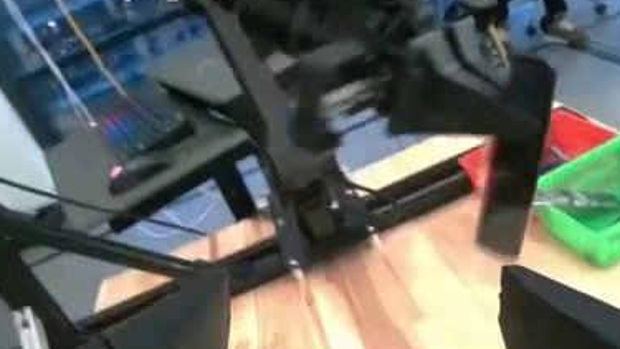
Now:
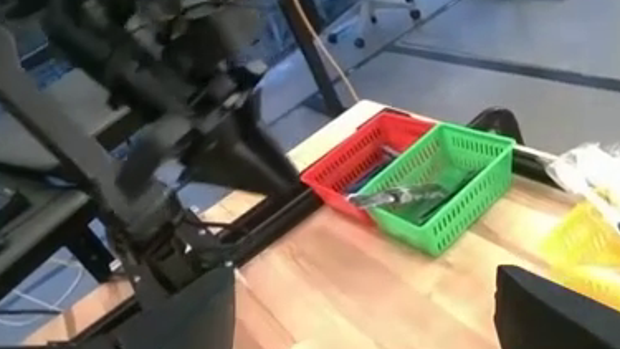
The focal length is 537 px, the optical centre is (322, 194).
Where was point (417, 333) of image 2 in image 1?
hidden
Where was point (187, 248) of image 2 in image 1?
[333, 205]
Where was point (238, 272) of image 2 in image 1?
[376, 238]
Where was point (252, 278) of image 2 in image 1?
[390, 248]
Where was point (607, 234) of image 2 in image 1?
out of view
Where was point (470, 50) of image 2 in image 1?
out of view
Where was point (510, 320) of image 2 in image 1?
on the gripper
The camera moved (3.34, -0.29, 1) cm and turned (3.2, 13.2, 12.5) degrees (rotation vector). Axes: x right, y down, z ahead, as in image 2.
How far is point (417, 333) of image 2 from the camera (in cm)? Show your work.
In image 1: hidden, so can't triangulate
Depth by eye ≈ 49.3 cm
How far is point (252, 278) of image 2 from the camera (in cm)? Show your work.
In image 1: (390, 248)
Lens distortion: small
Without the rotation = (390, 248) rotated by (-3.2, -13.2, -12.5) degrees = (280, 275)
Parallax in x = 280 - 252 = 28 px
Pixels from centre = 280 - 322 = -42 px
Depth = (focal length × move right - pixels from centre × move ahead) / parallax = (537 × 3.34 - (-42) × 1) / 28 = (1793.58 - (-42)) / 28 = 1835.58 / 28 = 65.6 cm
